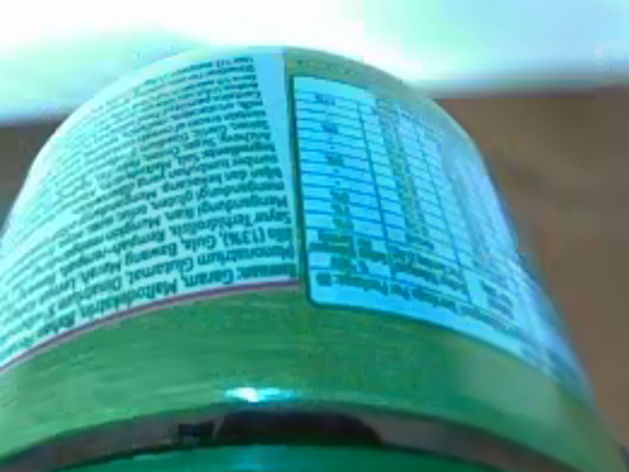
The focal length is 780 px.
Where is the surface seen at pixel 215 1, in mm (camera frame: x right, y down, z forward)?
(-60, -143, 469)

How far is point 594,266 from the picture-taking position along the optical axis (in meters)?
0.52

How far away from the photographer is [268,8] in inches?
18.85

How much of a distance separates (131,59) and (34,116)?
11.4cm

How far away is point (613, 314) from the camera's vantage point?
50.3cm

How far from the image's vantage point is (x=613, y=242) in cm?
52.0

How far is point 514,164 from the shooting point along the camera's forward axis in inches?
21.46

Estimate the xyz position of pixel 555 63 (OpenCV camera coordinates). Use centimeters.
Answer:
(16.7, -12.0, 55.0)

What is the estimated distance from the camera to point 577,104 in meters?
0.56

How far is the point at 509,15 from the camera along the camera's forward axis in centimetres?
49.5

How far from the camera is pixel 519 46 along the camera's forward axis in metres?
0.53

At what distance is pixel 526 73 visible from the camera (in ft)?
1.84

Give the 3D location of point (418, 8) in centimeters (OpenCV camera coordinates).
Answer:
(6.3, -14.1, 48.3)
